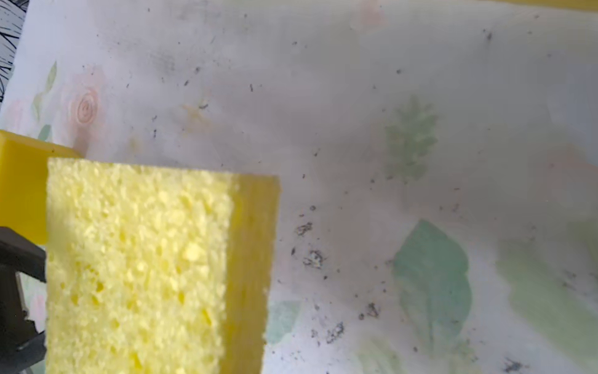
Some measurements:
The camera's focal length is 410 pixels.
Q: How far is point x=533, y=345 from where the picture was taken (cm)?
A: roughly 17 centimetres
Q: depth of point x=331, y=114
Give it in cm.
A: roughly 23 centimetres
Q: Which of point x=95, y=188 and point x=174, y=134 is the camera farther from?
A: point x=174, y=134
